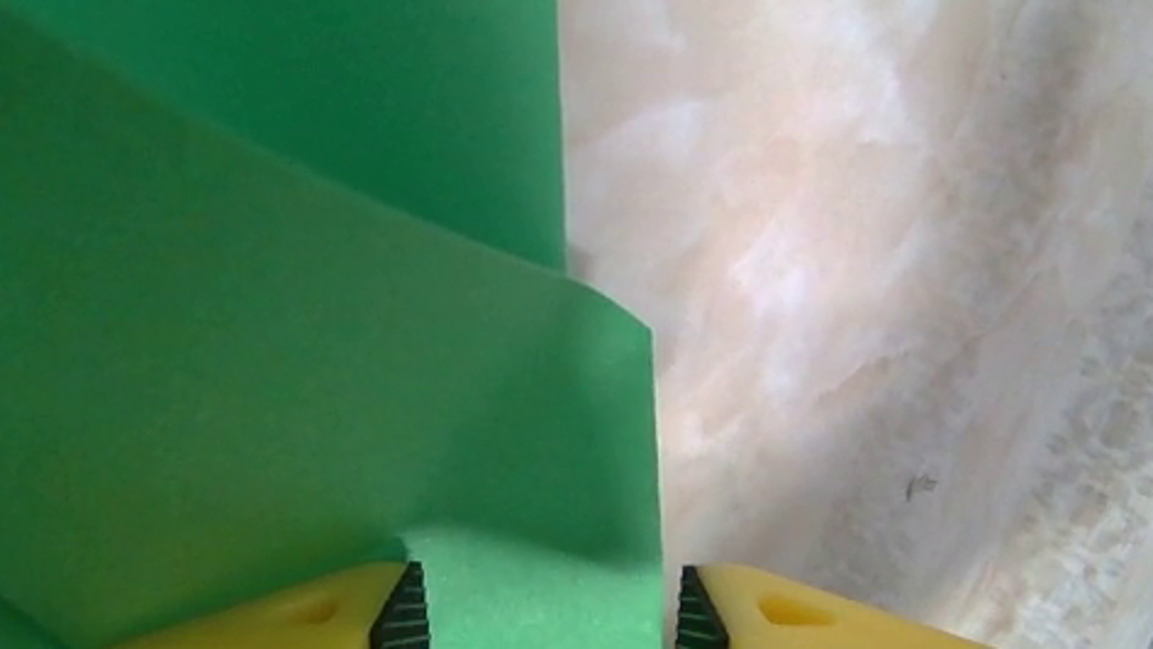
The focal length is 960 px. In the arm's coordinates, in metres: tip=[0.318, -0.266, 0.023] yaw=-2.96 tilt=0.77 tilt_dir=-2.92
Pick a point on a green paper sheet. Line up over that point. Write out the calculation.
Green paper sheet: pixel (147, 369)
Going straight down, the gripper lands at: (502, 572)
Error right in the picture ≈ -0.030 m
Error up in the picture ≈ 0.035 m
Picture right, in the arm's axes = (cos(yaw), sin(yaw)) = (cos(-2.96), sin(-2.96)) = (-0.984, -0.181)
Picture up, in the arm's axes = (-sin(yaw), cos(yaw)) = (0.181, -0.984)
Move = error right · picture right + error up · picture up = -0.030 · (-0.984, -0.181) + 0.035 · (0.181, -0.984) = (0.036, -0.029) m
Target = tip + move = (0.318, -0.266) + (0.036, -0.029) = (0.354, -0.295) m
Distance to move = √(0.036² + (-0.029)²) = 0.046 m
Lined up already (within 0.02 m)? 0.046 ≥ 0.02, so no
